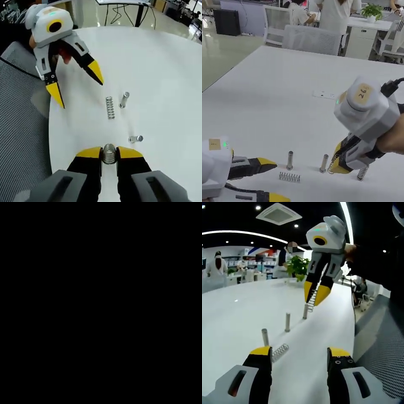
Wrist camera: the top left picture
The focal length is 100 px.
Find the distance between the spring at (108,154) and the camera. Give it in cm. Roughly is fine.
Roughly 11 centimeters from the viewpoint.
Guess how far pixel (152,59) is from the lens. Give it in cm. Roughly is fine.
Around 32 centimeters.
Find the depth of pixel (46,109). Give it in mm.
Approximately 278 millimeters.
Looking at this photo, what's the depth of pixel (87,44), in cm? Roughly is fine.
Estimated at 36 centimeters.
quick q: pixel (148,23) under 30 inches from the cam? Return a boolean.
False
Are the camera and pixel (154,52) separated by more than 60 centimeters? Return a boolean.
False
